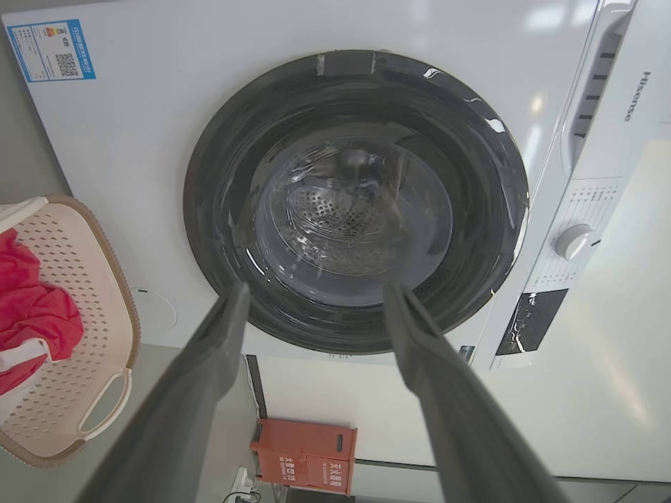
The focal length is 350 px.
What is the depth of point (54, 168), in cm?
57.0
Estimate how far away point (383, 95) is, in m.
0.418
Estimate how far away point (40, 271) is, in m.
0.520
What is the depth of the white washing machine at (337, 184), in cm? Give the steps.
Actual size ≈ 87.6 cm
Edge pixels: (69, 184), (624, 184)
Size in the image = 624 − 69 = 555 px
Distance from the camera = focal length × actual size / size in the image = 350 × 87.6 / 555 = 55.2 cm
